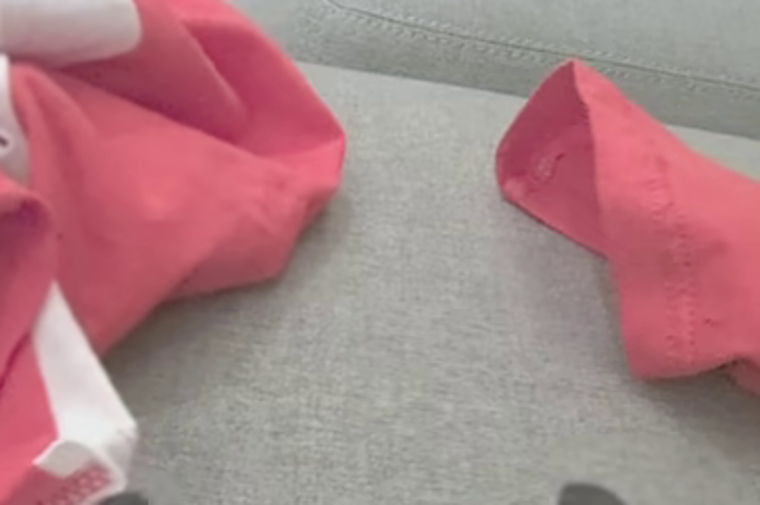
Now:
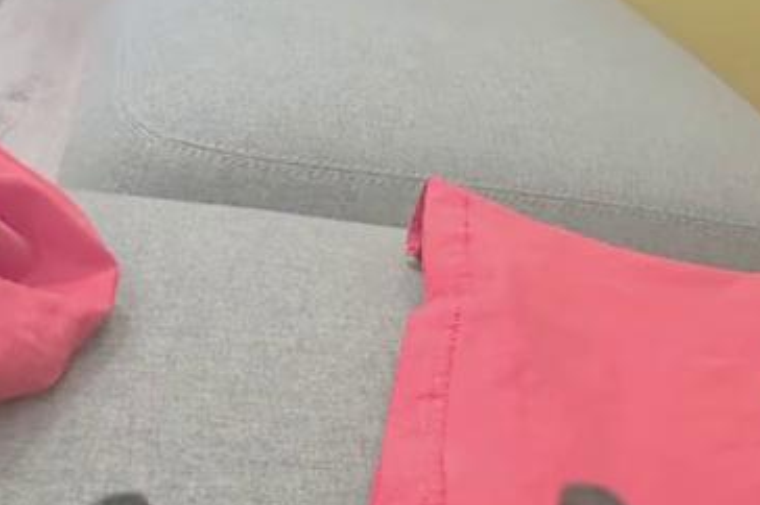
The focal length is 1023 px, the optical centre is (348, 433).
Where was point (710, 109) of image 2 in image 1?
out of view
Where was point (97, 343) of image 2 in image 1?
[319, 228]
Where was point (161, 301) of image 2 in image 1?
[385, 184]
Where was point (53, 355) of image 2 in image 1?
[280, 238]
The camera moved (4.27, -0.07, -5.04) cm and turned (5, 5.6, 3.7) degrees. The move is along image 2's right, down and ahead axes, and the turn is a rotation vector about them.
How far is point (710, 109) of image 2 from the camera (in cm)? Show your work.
In image 1: out of view, so can't triangulate
Depth by eye ≈ 80.3 cm
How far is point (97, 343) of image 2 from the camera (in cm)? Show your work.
In image 1: (319, 228)
Lens distortion: small
Corrected for the turn = (319, 228) rotated by (-5, -5.6, -3.7) degrees = (209, 324)
Shift in x = 209 - 97 = 112 px
Pixels from centre = 209 - 348 = -139 px
Depth = (focal length · move right - pixels from centre · move ahead) / shift = (1023 · 4.27 - (-139) · (-5.04)) / 112 = (4368.21 - 700.56) / 112 = 3667.65 / 112 = 32.7 cm
